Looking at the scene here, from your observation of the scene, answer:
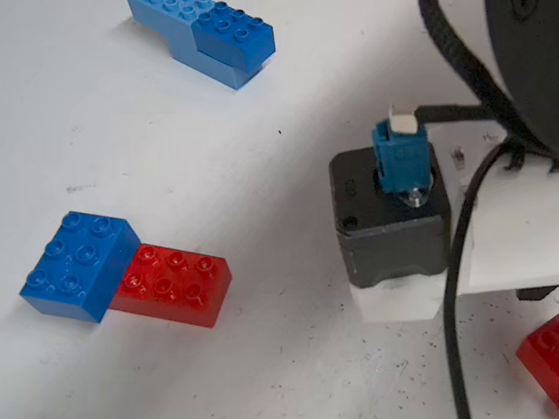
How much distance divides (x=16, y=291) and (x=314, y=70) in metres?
0.24

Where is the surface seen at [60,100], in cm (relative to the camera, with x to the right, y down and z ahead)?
(-15.1, -7.1, 39.9)

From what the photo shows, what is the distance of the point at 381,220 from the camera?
0.11 metres

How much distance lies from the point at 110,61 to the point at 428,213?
36.4 centimetres

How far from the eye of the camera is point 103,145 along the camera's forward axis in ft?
1.21

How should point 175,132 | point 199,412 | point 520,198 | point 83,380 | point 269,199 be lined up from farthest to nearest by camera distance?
point 175,132 > point 269,199 > point 83,380 > point 199,412 > point 520,198

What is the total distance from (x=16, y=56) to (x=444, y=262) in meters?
0.41

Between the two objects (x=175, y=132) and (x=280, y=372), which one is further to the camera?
(x=175, y=132)

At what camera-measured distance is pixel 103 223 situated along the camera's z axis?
0.904ft

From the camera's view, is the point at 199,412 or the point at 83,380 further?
the point at 83,380

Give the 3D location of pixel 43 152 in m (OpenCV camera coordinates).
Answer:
(-0.152, -0.033, 0.368)

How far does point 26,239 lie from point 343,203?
26.3 centimetres

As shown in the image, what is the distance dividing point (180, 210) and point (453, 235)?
0.23m

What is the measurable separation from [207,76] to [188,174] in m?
0.09

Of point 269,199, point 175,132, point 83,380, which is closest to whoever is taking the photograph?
point 83,380

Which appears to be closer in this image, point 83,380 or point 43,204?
point 83,380

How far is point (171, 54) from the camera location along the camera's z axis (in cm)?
42.1

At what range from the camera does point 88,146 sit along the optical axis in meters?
0.37

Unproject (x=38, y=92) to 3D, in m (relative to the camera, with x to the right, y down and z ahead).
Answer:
(-0.169, -0.077, 0.407)

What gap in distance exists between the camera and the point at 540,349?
0.21 metres

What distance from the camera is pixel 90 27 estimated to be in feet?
1.48

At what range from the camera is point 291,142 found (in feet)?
1.15

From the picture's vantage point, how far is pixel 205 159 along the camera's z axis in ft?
1.14
